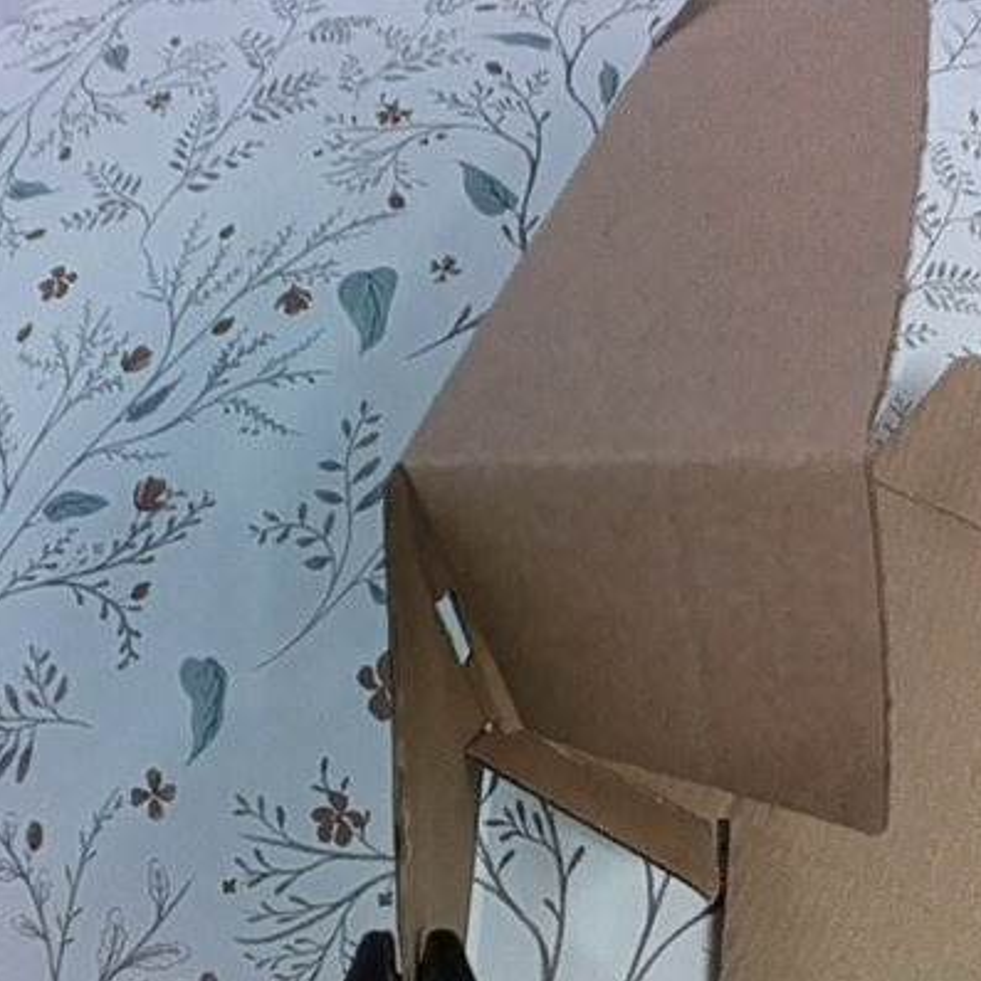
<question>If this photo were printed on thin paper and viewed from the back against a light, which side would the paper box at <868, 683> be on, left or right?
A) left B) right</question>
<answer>A)</answer>
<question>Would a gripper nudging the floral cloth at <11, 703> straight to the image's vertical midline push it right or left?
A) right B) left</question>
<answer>A)</answer>
